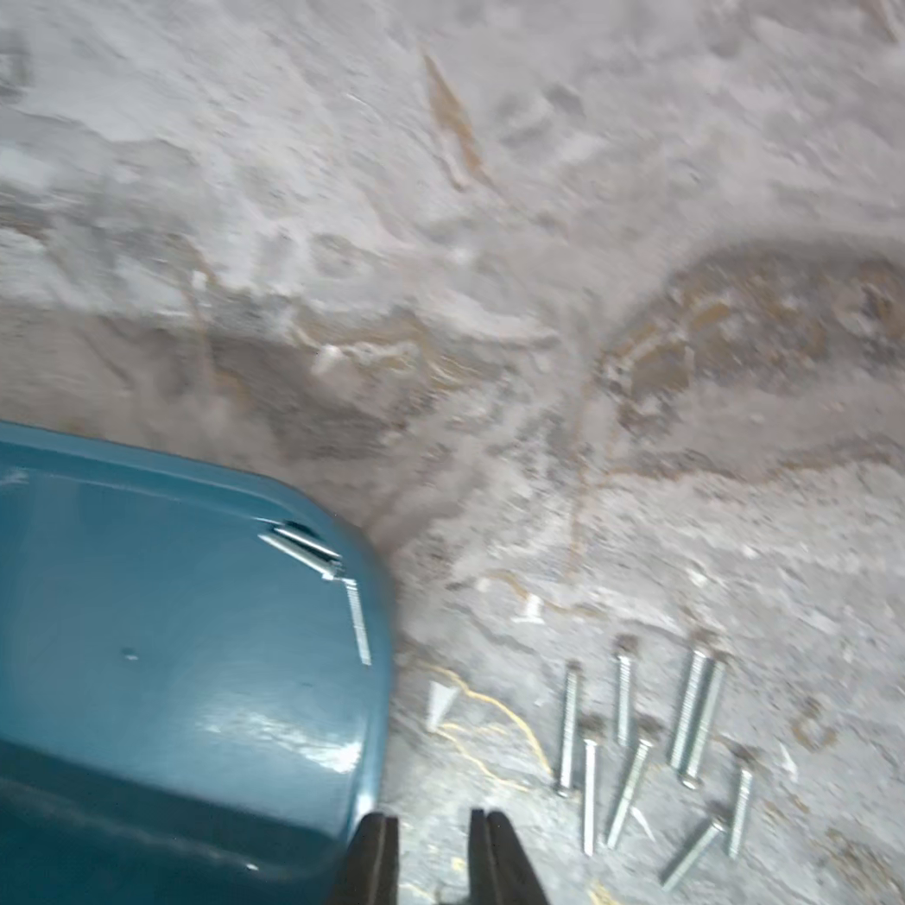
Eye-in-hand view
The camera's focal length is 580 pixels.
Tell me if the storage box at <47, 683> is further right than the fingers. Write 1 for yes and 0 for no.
0

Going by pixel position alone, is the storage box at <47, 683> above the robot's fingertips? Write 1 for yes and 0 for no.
1

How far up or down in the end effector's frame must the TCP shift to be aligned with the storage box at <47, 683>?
down 8.3 cm

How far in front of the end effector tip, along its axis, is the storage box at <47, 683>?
12.8 cm

